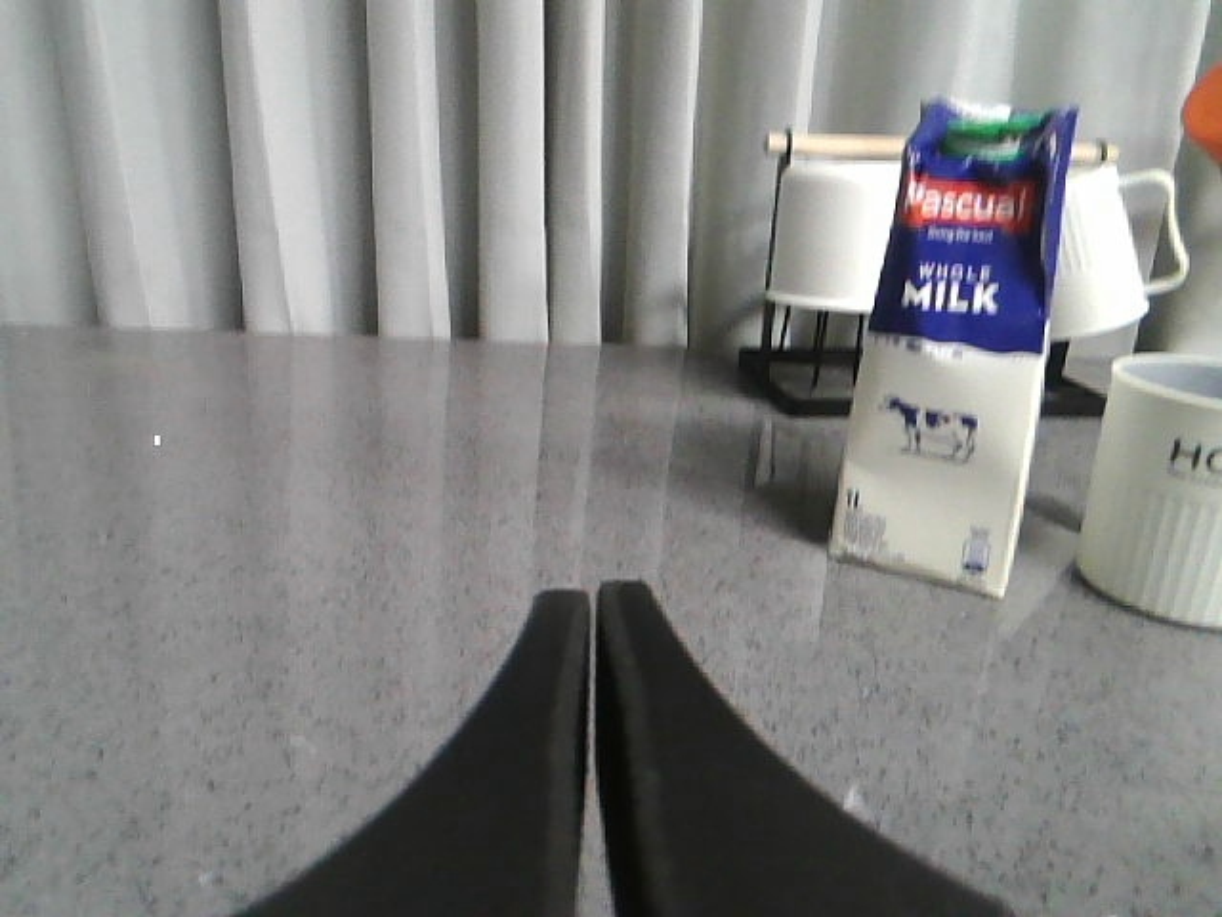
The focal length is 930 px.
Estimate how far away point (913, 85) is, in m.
0.74
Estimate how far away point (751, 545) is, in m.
0.44
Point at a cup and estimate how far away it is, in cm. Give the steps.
Location: (1152, 526)
Edge pixels: (1149, 354), (1149, 612)
Size in the image = 612 − 354 = 258 px
Real size ≈ 11.4 cm
Depth = focal length × real size / size in the image = 930 × 11.4 / 258 = 41.1 cm
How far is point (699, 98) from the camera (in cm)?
75.6
